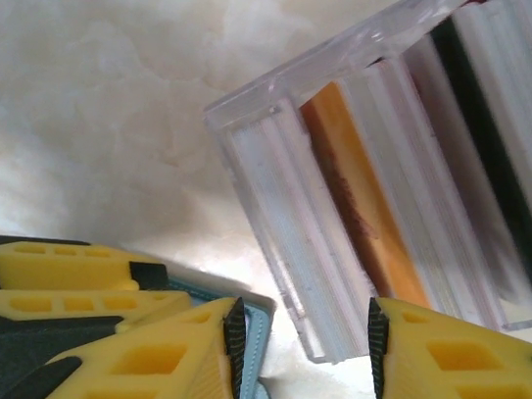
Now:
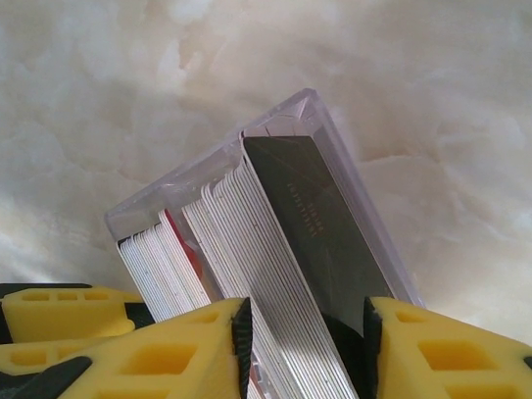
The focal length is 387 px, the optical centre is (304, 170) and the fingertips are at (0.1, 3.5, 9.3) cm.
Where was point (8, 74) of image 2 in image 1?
out of view
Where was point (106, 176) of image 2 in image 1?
[186, 85]
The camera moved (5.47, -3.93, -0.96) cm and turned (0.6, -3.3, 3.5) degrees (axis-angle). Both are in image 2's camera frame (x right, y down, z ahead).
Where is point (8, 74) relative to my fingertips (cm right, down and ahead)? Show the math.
Same point in image 1: out of view, so can't triangulate
Estimated depth: about 20.6 cm
Right of the camera: about -16.0 cm
Down from the camera: about -5.2 cm
From the fingertips = (right, down, depth) - fingertips = (-16.0, -5.2, 20.6) - (0.1, 3.5, 9.3) = (-16.1, -8.7, 11.3) cm
Between the fingers? no
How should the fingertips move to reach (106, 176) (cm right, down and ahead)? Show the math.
Same point in image 1: (186, 85)
Lens distortion: small
Without the rotation = (186, 85) rotated by (-0.6, 3.3, -3.5) degrees = (205, 97)
Parallax in x = 205 - 106 = 99 px
Pixels from centre = 205 - 304 = -99 px
Depth = (focal length * move right - pixels from centre * move ahead) / parallax = (387 * 5.47 - (-99) * (-0.96)) / 99 = (2116.89 - 95.04) / 99 = 2021.85 / 99 = 20.4 cm
Right of the camera: about -10.6 cm
Down from the camera: about 0.3 cm
From the fingertips = (right, down, depth) - fingertips = (-10.6, 0.3, 20.4) - (0.1, 3.5, 9.3) = (-10.7, -3.2, 11.1) cm
Between the fingers? no
